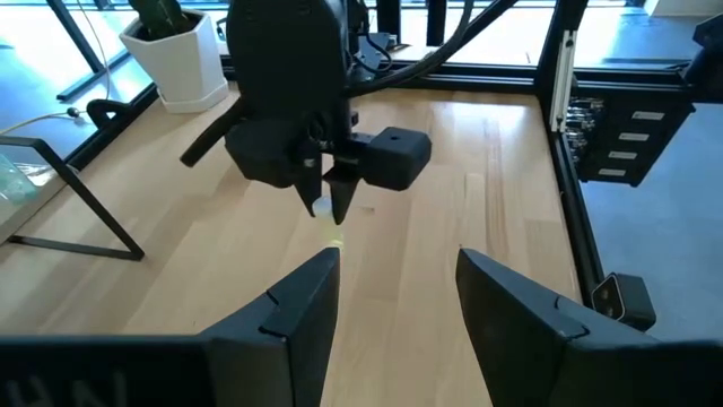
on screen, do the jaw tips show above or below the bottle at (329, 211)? Below.
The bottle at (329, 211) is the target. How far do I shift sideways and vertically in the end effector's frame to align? Left 0.046 m, down 0.072 m.
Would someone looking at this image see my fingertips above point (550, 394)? Yes.
